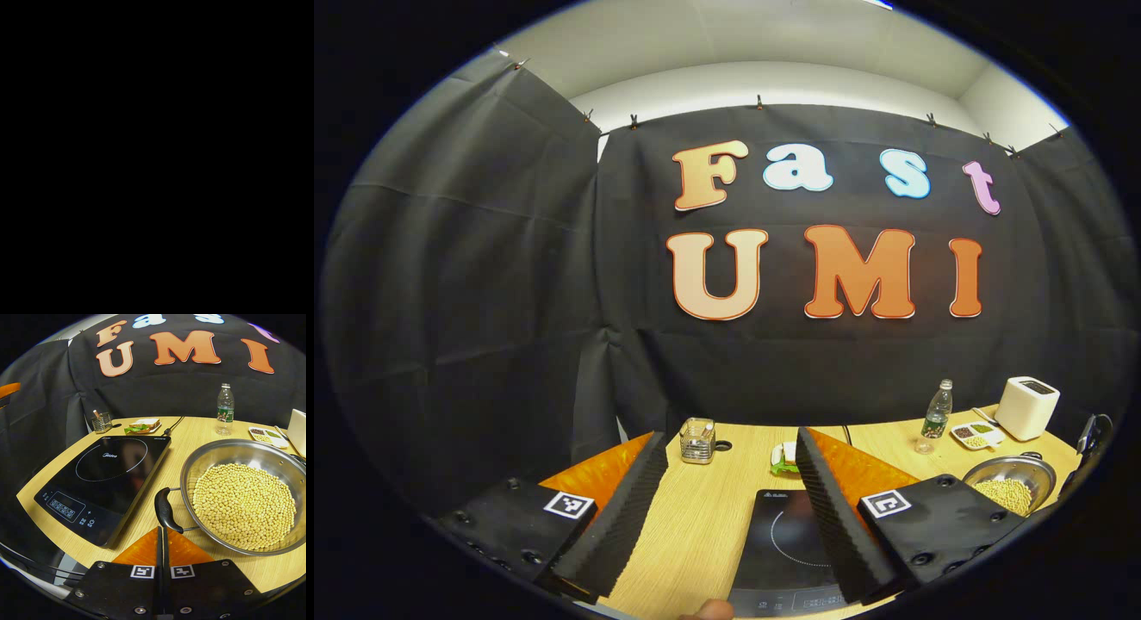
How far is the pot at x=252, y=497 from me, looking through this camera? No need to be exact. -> 21 cm
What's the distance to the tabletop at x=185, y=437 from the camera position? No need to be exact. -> 48 cm
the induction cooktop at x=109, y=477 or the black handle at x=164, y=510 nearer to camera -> The black handle
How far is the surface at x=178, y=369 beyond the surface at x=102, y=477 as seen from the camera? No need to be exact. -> 26 cm
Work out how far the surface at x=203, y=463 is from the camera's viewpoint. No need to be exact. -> 29 cm
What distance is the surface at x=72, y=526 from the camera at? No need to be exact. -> 19 cm
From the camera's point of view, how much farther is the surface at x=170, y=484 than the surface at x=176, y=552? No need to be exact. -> 22 cm
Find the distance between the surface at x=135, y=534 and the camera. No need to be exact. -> 21 cm
